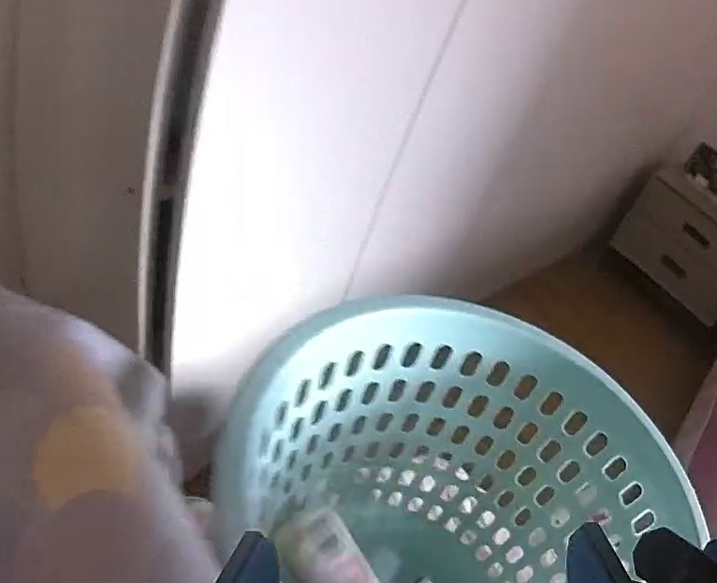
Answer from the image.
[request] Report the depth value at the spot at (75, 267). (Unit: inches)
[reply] 30.6 inches
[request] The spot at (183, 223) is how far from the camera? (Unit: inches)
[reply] 21.6 inches
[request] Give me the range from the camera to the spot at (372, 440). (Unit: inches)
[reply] 15.0 inches
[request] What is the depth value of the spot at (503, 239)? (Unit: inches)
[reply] 52.2 inches
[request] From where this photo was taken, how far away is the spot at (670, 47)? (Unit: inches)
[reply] 48.0 inches
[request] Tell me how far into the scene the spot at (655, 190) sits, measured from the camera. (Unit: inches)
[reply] 68.6 inches
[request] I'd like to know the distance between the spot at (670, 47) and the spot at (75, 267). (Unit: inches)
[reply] 54.8 inches
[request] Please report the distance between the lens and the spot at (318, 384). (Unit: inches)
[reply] 12.0 inches
